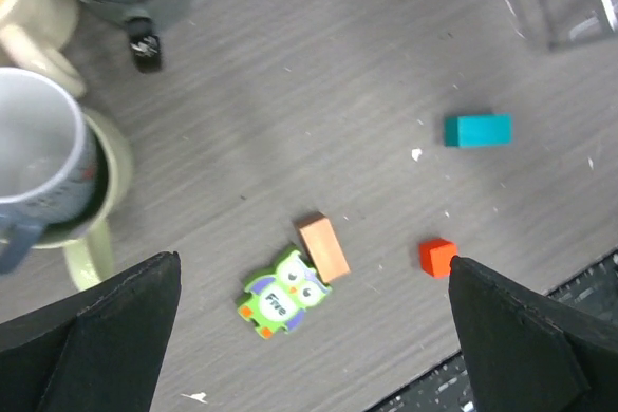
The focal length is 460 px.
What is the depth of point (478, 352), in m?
0.122
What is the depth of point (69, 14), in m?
0.305
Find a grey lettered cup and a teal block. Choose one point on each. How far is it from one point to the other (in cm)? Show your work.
Grey lettered cup: at (5, 146), depth ≈ 24.4 cm
Teal block: at (474, 130), depth ≈ 38.0 cm
Difference across the image ≈ 30.0 cm
Depth difference = 38.0 - 24.4 = 13.6 cm
Distance = sqrt(difference across the image^2 + depth difference^2) = sqrt(30.0^2 + 13.6^2) = 32.9 cm
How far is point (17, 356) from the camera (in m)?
0.070
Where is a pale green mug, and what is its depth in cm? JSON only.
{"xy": [79, 236], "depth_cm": 26.6}
